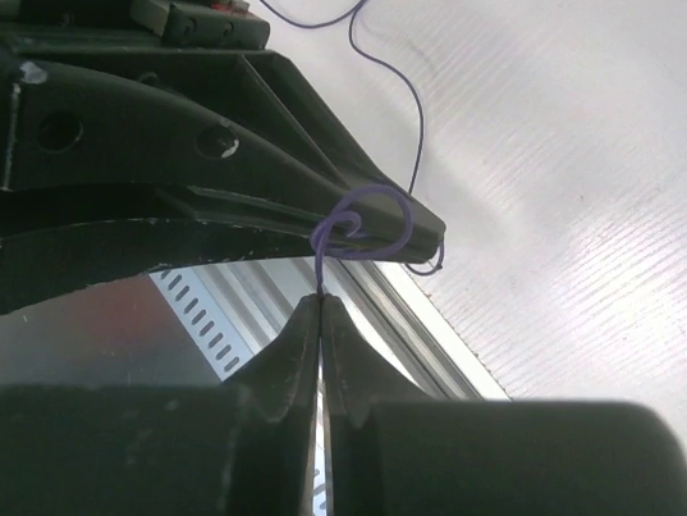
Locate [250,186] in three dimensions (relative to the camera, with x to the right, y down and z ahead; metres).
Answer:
(-0.022, -0.017, 0.116)

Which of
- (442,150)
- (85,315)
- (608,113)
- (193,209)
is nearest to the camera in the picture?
(193,209)

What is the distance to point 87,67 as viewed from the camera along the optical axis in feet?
0.283

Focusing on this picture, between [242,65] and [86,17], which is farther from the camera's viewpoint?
[242,65]

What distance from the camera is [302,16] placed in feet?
1.056

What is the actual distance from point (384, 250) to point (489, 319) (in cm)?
17.7

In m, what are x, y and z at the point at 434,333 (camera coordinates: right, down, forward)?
(0.056, 0.047, 0.313)

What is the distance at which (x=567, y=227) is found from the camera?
0.911ft

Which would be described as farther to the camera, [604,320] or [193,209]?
[604,320]

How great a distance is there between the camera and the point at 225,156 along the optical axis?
10.8 cm

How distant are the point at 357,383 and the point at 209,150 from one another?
0.191 ft

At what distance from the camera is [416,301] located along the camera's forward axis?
315 mm

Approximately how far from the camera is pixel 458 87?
29.0 centimetres

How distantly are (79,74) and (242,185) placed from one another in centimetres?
4.3

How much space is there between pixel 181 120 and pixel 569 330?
0.255 meters

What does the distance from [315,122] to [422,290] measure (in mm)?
181

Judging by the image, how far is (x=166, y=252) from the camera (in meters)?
0.115

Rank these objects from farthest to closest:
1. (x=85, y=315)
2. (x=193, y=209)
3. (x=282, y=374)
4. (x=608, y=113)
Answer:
(x=85, y=315) → (x=608, y=113) → (x=193, y=209) → (x=282, y=374)

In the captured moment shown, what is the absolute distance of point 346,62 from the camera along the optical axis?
31.4 cm

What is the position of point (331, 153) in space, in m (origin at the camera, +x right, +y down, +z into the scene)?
(-0.004, -0.031, 0.149)

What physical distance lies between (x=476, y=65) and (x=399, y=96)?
47mm

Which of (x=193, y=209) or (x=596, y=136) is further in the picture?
(x=596, y=136)

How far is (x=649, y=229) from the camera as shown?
0.264m
